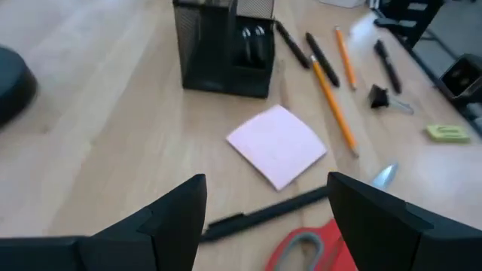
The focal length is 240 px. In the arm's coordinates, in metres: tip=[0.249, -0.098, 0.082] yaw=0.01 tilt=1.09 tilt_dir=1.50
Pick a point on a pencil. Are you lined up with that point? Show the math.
Pencil: at (325, 86)
Spot straight below the gripper: (238, 248)
Gap right in the picture ≈ 0.108 m
Gap up in the picture ≈ 0.201 m
Picture right, in the arm's axes = (cos(yaw), sin(yaw)) = (cos(0.01), sin(0.01)) = (1.000, 0.010)
Picture up, in the arm's axes = (-sin(yaw), cos(yaw)) = (-0.010, 1.000)
Move = gap right × picture right + gap up × picture up = 0.108 × (1.000, 0.010) + 0.201 × (-0.010, 1.000) = (0.106, 0.202) m
New position = tip + move = (0.249, -0.098) + (0.106, 0.202) = (0.355, 0.104) m
Distance to move = √(0.106² + 0.202²) = 0.228 m
Lined up (within 0.02 m)? 0.228 ≥ 0.02, so no
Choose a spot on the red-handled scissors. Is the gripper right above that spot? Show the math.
Red-handled scissors: at (334, 260)
Spot straight below the gripper: (238, 248)
Gap right in the picture ≈ 0.065 m
Gap up in the picture ≈ -0.009 m
Picture right, in the arm's axes = (cos(yaw), sin(yaw)) = (cos(0.01), sin(0.01)) = (1.000, 0.010)
Picture up, in the arm's axes = (-sin(yaw), cos(yaw)) = (-0.010, 1.000)
Move = gap right × picture right + gap up × picture up = 0.065 × (1.000, 0.010) + (-0.009) × (-0.010, 1.000) = (0.065, -0.008) m
New position = tip + move = (0.249, -0.098) + (0.065, -0.008) = (0.314, -0.106) m
Distance to move = √(0.065² + (-0.008)²) = 0.065 m
Lined up (within 0.02 m)? 0.065 ≥ 0.02, so no
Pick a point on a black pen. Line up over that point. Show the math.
Black pen: at (324, 62)
Spot straight below the gripper: (238, 248)
Gap right in the picture ≈ 0.119 m
Gap up in the picture ≈ 0.256 m
Picture right, in the arm's axes = (cos(yaw), sin(yaw)) = (cos(0.01), sin(0.01)) = (1.000, 0.010)
Picture up, in the arm's axes = (-sin(yaw), cos(yaw)) = (-0.010, 1.000)
Move = gap right × picture right + gap up × picture up = 0.119 × (1.000, 0.010) + 0.256 × (-0.010, 1.000) = (0.116, 0.257) m
New position = tip + move = (0.249, -0.098) + (0.116, 0.257) = (0.365, 0.159) m
Distance to move = √(0.116² + 0.257²) = 0.282 m
Lined up to begin with (within 0.02 m)? 0.282 ≥ 0.02, so no
